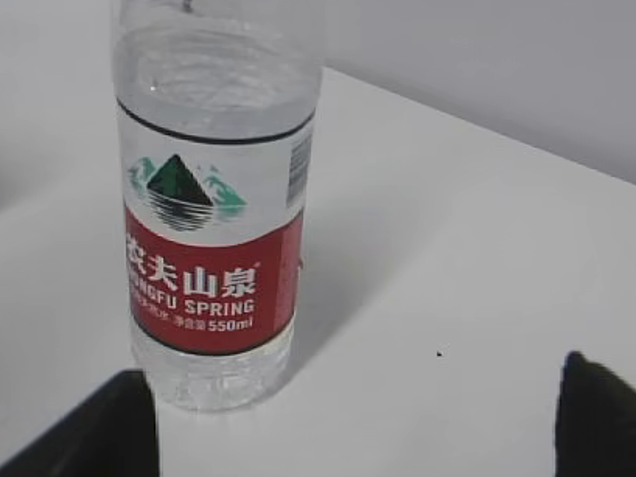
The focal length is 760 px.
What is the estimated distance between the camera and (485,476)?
0.280 metres

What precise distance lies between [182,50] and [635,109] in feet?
1.087

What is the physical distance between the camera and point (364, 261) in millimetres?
379

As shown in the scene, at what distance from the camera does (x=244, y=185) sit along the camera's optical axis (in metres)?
0.232

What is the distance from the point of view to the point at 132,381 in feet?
0.369

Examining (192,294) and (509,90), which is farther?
(509,90)

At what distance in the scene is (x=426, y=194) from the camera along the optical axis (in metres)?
0.433

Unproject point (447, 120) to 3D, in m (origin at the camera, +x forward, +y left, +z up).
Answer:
(0.507, -0.086, 0.079)

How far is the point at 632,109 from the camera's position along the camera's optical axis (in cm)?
45.3

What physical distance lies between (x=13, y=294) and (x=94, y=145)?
12.8cm

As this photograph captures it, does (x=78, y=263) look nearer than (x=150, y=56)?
No

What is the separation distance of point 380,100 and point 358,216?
14.1 cm

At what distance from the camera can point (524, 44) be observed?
1.548 feet

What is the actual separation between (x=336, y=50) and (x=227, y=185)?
1.134 feet

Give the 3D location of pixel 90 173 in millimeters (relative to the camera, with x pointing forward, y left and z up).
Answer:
(421, 122, 35)

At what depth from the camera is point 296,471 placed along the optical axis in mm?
277

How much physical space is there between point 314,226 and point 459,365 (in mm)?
115

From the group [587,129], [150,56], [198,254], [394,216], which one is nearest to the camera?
[150,56]

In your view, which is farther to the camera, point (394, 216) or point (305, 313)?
point (394, 216)

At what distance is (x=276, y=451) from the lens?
0.928 feet

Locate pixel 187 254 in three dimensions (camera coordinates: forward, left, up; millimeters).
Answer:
(246, 41, -5)

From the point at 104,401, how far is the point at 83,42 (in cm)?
49.0

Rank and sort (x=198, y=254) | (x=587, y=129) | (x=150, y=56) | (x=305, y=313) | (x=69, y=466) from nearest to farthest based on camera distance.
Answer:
(x=69, y=466) → (x=150, y=56) → (x=198, y=254) → (x=305, y=313) → (x=587, y=129)
